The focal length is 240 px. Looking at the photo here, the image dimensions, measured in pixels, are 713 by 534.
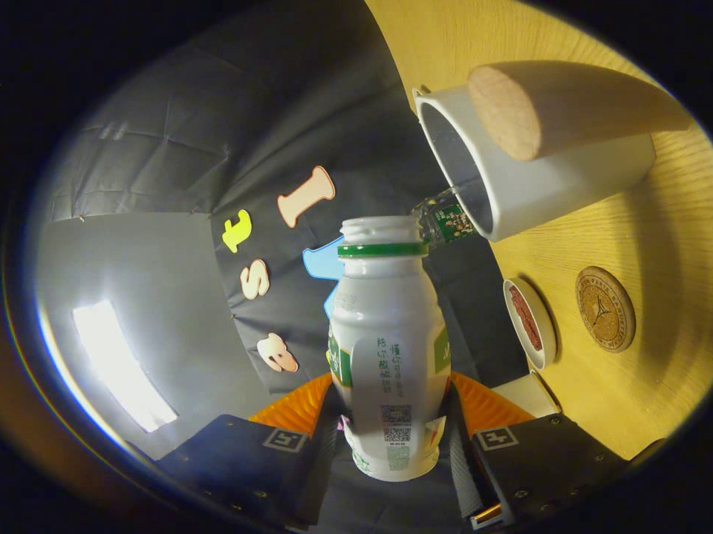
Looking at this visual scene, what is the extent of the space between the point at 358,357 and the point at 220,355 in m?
1.659

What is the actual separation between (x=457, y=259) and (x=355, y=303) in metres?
0.691

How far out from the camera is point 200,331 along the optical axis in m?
1.370

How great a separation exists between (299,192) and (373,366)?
0.966 metres

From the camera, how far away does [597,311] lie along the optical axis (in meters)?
0.152

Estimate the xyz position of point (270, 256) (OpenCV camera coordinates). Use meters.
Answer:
(-0.386, -0.057, 1.046)

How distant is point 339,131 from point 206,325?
147.3 cm

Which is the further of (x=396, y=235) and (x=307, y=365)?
(x=307, y=365)

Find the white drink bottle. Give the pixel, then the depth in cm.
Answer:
(389, 348), 8.6 cm

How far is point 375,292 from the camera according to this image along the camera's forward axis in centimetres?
9.1

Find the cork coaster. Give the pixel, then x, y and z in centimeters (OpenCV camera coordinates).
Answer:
[605, 308], at (23.4, 4.4, 13.6)

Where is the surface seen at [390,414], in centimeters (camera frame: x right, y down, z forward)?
(1.2, 7.5, 8.8)

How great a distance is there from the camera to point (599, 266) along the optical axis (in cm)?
13.8

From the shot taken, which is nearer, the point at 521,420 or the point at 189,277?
the point at 521,420

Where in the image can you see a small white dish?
[531,322]

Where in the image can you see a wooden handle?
(560, 108)

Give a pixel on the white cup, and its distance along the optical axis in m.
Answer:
[531, 185], 0.070 m

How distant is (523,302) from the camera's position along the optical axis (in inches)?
13.86

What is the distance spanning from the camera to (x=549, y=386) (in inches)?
13.38

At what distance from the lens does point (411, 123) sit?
0.710 m

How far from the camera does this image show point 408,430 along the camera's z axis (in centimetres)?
8.7

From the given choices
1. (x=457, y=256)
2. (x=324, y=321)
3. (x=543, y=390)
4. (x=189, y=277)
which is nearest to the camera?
(x=543, y=390)
